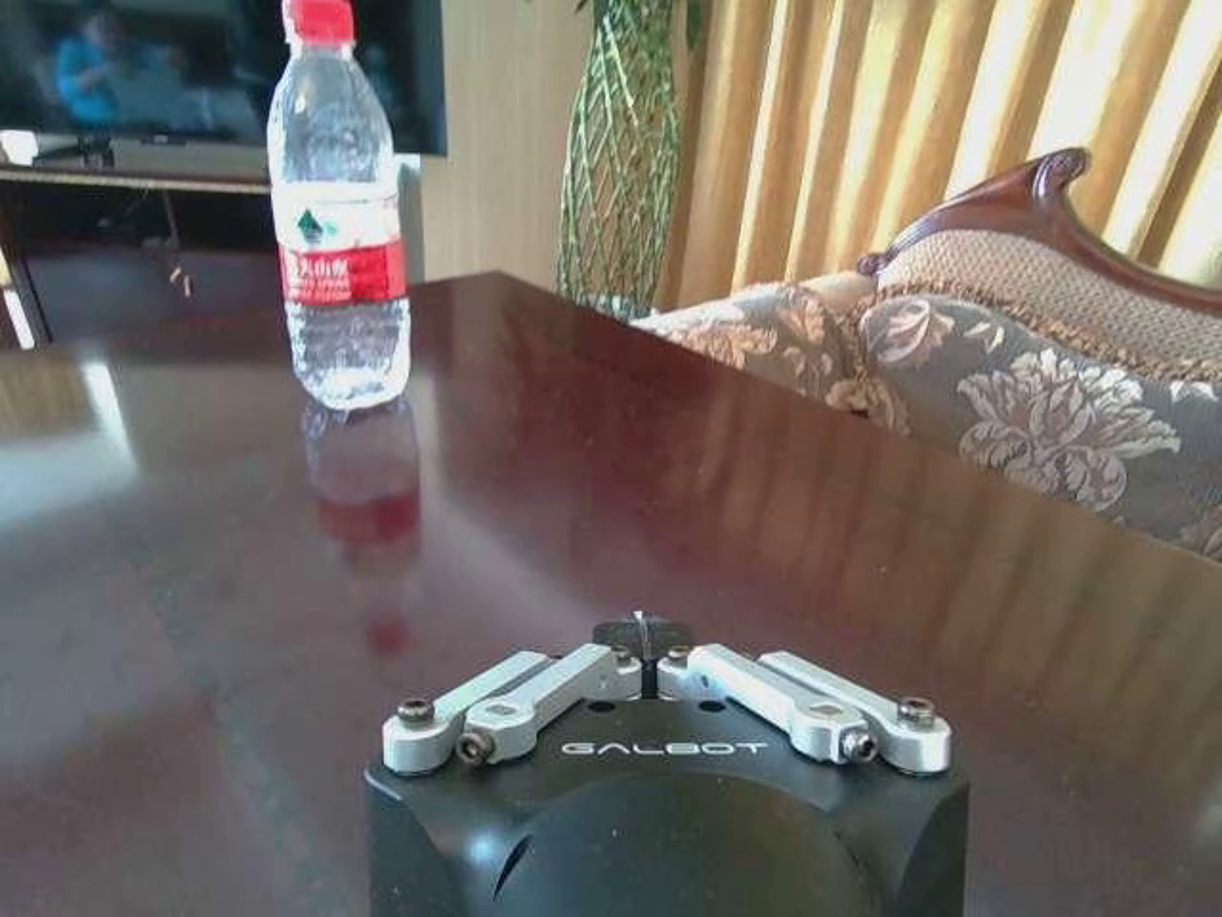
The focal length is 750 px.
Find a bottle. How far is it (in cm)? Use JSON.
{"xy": [333, 170], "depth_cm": 37.6}
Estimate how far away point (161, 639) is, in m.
0.275
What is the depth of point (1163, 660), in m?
0.291
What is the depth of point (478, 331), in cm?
57.1
